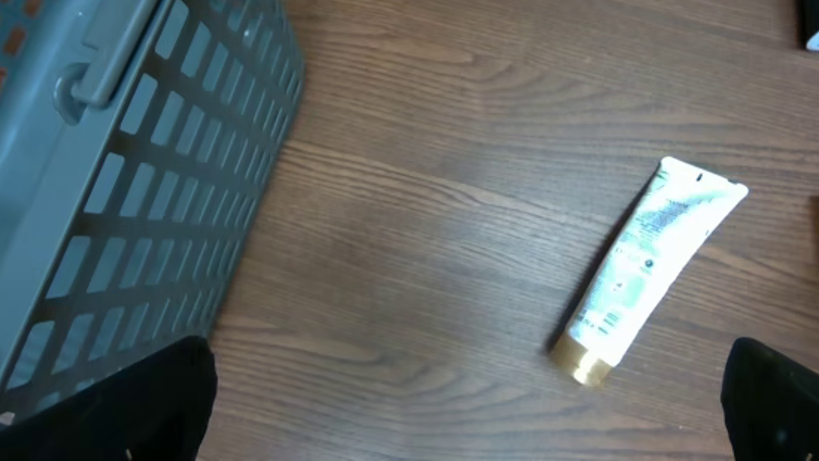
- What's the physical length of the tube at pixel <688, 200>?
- ~21.1 centimeters
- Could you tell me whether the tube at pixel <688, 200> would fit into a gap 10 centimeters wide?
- yes
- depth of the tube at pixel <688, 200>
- ~41.2 centimeters
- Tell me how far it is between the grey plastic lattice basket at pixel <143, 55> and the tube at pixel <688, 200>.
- ~39.3 centimeters
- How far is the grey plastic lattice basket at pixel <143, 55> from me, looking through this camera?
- ~18.9 centimeters
